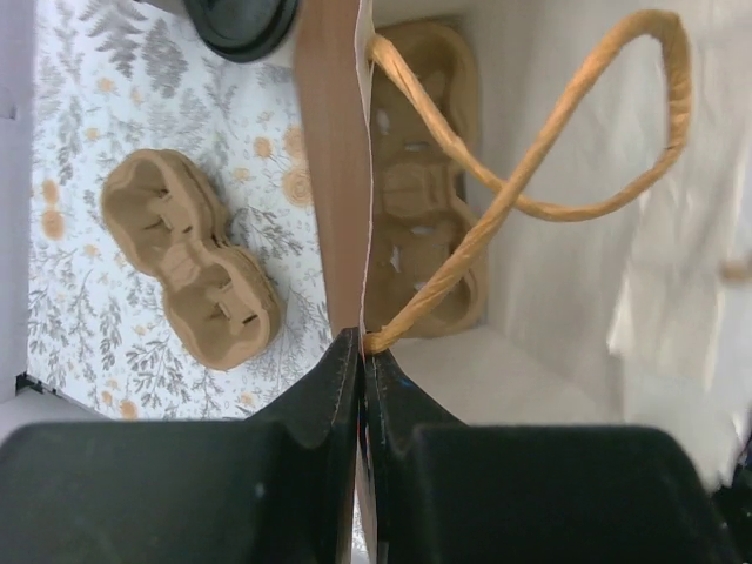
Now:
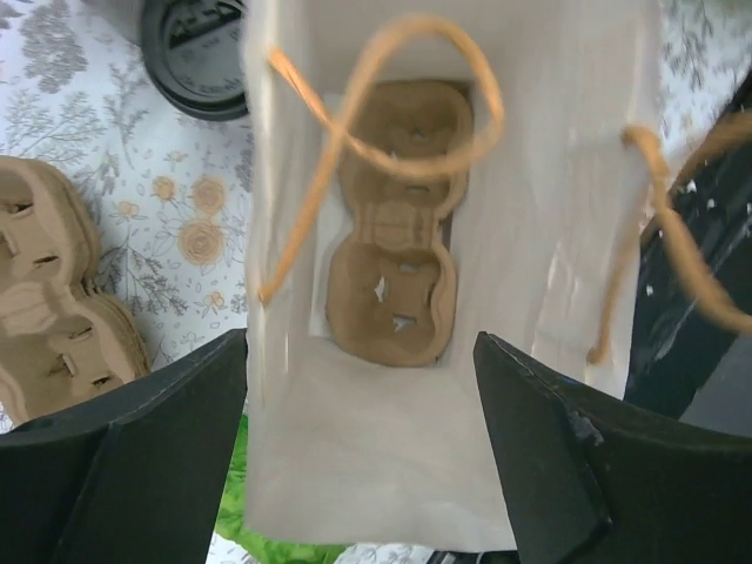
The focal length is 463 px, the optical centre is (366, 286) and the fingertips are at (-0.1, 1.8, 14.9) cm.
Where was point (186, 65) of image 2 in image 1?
[229, 17]
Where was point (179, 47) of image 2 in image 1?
[217, 4]
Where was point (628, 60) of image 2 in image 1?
out of view
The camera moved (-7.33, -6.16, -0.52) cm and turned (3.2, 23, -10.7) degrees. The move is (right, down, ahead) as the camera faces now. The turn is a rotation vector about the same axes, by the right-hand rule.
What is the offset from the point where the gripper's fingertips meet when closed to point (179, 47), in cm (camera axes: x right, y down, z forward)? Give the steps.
Same point in image 1: (217, 4)
Lens distortion: small
Without the rotation = (217, 4) rotated by (-3.2, -23, 10.7) degrees = (50, -63)
Disparity in x = 50 - 179 = -129 px
Pixels from centre = 50 - 366 = -316 px
Depth = (focal length × move right - pixels from centre × move ahead) / disparity = (463 × (-7.33) - (-316) × (-0.52)) / (-129) = (-3393.79 - 164.32) / (-129) = -3558.11 / (-129) = 27.6 cm
Right of the camera ≈ -11.3 cm
Down from the camera ≈ -14.5 cm
From the fingertips = (right, down, depth) - fingertips = (-11.3, -14.5, 27.6) - (-0.1, 1.8, 14.9) = (-11.2, -16.3, 12.7) cm
Between the fingers? no
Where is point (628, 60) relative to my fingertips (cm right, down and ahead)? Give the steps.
Same point in image 1: out of view, so can't triangulate
Estimated depth ≈ 15.2 cm
Right of the camera = (x - centre x) × depth / focal length = (628 - 366) × 15.2 / 463 = 8.6 cm
Down from the camera = (y - centre y) × depth / focal length = (60 - 286) × 15.2 / 463 = -7.4 cm
From the fingertips = (right, down, depth) - fingertips = (8.6, -7.4, 15.2) - (-0.1, 1.8, 14.9) = (8.7, -9.2, 0.3) cm
Between the fingers? no
